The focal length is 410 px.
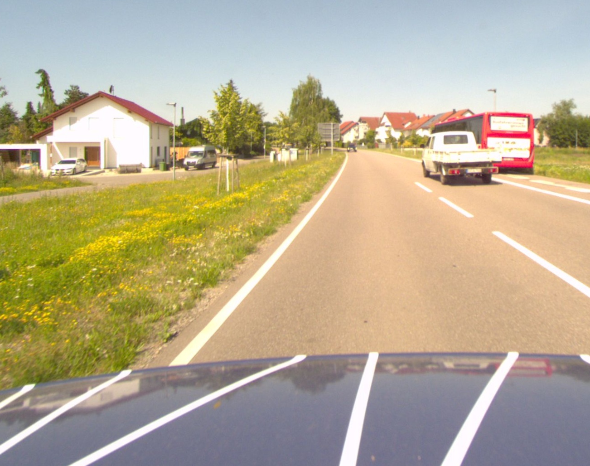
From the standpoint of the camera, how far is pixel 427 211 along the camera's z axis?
9.72 m

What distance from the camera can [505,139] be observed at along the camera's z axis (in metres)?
17.4

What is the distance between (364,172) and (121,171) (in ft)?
91.3

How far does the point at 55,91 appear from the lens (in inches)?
2684

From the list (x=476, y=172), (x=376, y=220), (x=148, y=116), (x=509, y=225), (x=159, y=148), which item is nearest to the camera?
(x=509, y=225)

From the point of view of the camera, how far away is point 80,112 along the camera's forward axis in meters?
47.0

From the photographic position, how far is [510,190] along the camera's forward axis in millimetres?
12603

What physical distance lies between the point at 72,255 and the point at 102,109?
144 feet

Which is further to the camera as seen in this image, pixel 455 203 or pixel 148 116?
pixel 148 116

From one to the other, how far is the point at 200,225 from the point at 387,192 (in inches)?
275

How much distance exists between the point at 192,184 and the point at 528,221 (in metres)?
19.6

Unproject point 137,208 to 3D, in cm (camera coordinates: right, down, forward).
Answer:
(-539, -99, 1623)

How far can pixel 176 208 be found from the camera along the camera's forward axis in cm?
1575

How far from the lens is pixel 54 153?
47.7 m

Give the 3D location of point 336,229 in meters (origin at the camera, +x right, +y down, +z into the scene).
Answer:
(0.88, -0.06, 8.32)

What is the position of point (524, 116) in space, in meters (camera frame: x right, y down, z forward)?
(10.67, -5.20, 17.02)

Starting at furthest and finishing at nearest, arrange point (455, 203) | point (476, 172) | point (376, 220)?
point (476, 172), point (455, 203), point (376, 220)

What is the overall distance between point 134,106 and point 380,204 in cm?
4657

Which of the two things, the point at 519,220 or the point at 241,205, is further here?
the point at 241,205

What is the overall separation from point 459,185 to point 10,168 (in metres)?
28.2

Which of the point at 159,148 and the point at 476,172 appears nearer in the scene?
the point at 476,172

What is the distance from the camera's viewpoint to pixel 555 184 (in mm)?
14357

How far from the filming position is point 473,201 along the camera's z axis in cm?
1091
